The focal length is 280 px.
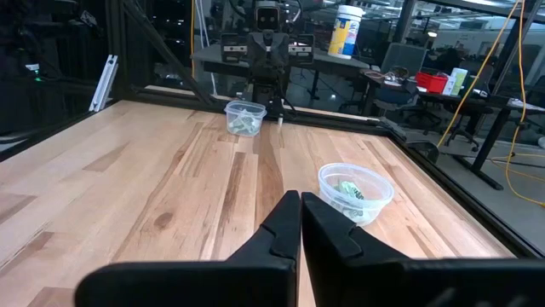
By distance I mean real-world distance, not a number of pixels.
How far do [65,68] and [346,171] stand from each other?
84.8 cm

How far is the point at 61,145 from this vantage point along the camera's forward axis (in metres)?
0.45

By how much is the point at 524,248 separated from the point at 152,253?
0.49 meters

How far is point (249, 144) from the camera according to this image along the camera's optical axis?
587 mm

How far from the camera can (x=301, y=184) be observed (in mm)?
470

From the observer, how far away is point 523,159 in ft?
11.33

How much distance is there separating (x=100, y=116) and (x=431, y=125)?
147.32 inches

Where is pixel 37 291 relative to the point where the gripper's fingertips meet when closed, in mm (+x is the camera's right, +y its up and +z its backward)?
(-217, -99, -126)

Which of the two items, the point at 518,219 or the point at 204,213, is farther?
the point at 518,219

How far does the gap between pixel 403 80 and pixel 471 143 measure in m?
1.66

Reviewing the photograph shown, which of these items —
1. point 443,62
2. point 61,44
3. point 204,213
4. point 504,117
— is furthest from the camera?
point 443,62

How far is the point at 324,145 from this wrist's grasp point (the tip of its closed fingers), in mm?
553

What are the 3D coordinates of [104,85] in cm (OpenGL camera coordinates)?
(-41.0, 16.1, -64.5)

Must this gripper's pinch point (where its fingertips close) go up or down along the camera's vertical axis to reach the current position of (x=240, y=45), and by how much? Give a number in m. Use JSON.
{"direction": "up", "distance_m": 0.233}

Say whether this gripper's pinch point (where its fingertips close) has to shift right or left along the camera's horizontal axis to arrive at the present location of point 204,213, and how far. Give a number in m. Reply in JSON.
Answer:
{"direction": "left", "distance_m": 0.107}

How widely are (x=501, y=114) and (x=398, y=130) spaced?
268.5 centimetres

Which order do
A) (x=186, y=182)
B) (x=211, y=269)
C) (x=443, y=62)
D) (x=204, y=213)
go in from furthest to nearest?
(x=443, y=62) > (x=186, y=182) > (x=204, y=213) > (x=211, y=269)

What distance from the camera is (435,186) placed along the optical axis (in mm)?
550

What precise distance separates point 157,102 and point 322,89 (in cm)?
292.2

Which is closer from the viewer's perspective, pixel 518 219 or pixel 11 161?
pixel 11 161

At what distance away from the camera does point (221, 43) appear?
547 millimetres

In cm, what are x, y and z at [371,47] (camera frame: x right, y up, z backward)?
(114.1, 129.7, -334.1)

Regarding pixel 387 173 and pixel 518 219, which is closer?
pixel 387 173

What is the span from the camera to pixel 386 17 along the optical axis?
3.24m

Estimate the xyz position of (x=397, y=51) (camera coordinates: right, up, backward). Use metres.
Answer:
(1.305, 1.120, -3.000)

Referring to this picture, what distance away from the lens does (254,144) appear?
0.59m

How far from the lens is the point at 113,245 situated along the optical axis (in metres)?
0.29
